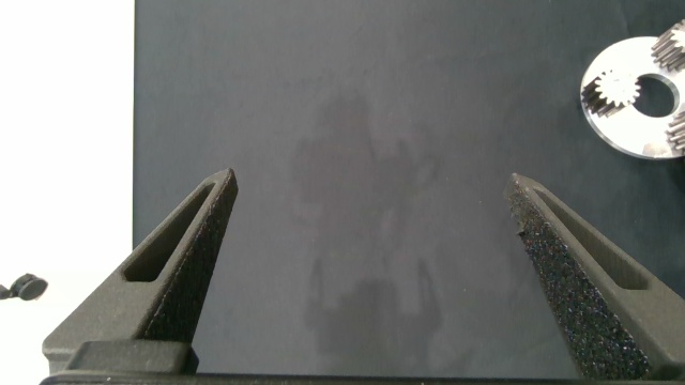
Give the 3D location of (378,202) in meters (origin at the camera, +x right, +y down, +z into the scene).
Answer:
(0.038, 0.011, 0.370)

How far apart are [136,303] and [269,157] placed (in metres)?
0.326

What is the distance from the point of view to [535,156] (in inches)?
14.43

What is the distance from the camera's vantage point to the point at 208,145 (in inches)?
15.60

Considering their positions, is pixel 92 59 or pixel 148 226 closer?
pixel 148 226

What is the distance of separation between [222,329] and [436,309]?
0.722 feet

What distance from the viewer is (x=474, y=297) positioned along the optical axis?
345 mm

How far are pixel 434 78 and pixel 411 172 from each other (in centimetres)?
11.3

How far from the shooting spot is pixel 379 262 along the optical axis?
0.359 m

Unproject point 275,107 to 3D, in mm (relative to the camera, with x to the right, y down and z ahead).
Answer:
(-77, -97, 399)

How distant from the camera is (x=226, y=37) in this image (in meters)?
0.421

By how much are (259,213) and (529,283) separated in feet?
0.939

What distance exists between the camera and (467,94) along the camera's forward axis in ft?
1.264

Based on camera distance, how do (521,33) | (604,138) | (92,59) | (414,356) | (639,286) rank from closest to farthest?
(639,286) → (414,356) → (604,138) → (521,33) → (92,59)

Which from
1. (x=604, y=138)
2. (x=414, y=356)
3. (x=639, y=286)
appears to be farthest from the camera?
(x=604, y=138)

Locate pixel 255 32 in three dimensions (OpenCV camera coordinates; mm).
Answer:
(-106, -194, 420)

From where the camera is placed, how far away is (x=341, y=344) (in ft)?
1.137

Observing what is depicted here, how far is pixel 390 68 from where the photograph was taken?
39.8 centimetres

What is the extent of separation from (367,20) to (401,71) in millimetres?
78

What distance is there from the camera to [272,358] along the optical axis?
0.349 m

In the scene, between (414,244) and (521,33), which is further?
(521,33)

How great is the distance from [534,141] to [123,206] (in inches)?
18.08
